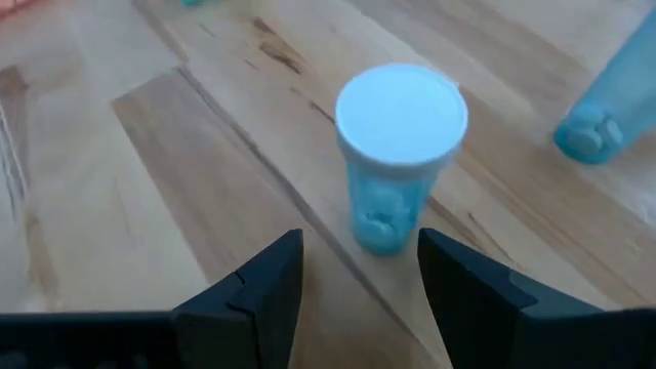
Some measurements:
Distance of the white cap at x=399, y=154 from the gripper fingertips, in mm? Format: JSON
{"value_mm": 54}
